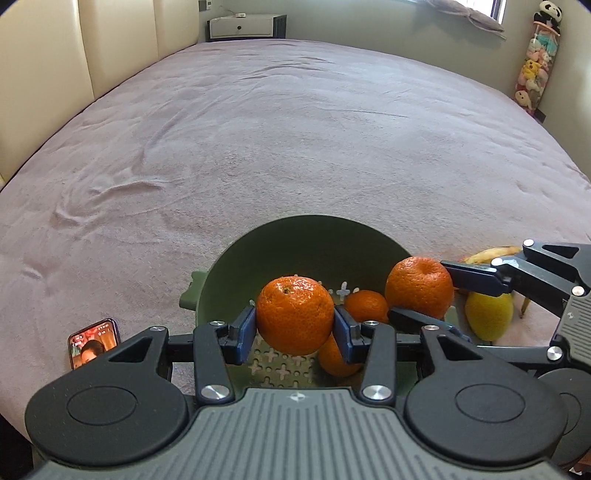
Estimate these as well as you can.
The image puts the yellow-green fruit at column 488, row 314 at a depth of 0.240 metres.
The image puts the green perforated bowl at column 295, row 236 at a depth of 0.265 metres.
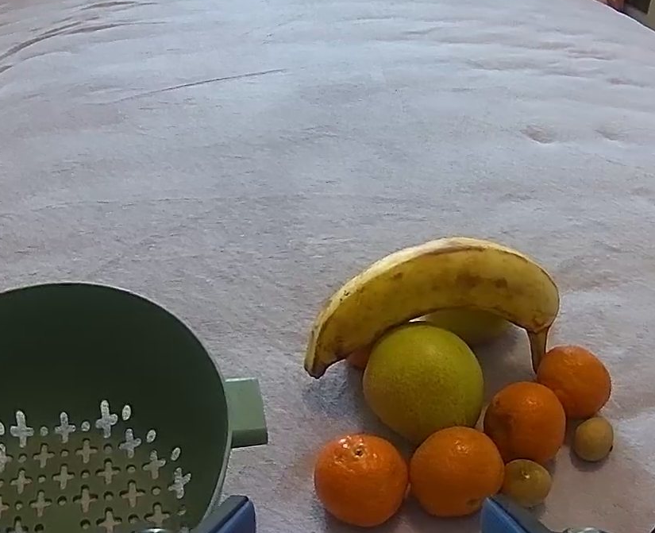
The image puts pixel column 29, row 480 at a depth of 0.284 metres.
The image puts the empty green colander at column 31, row 424 at a depth of 0.306 metres.
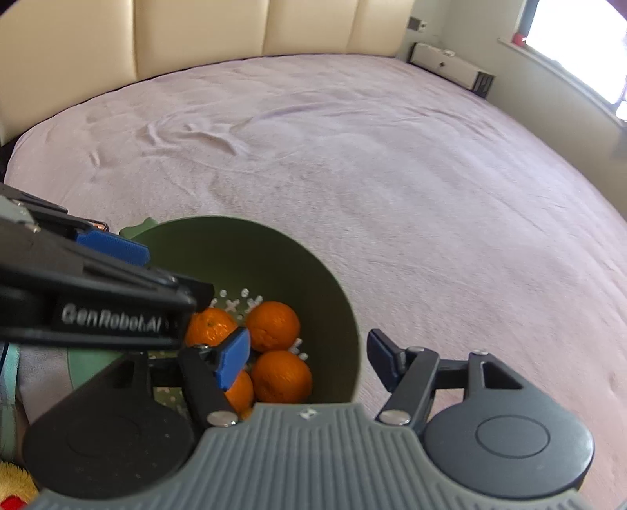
The image puts the oranges at column 280, row 376 at a depth of 0.196 metres.
The image puts the white nightstand at column 447, row 65 at a depth of 1.361 metres.
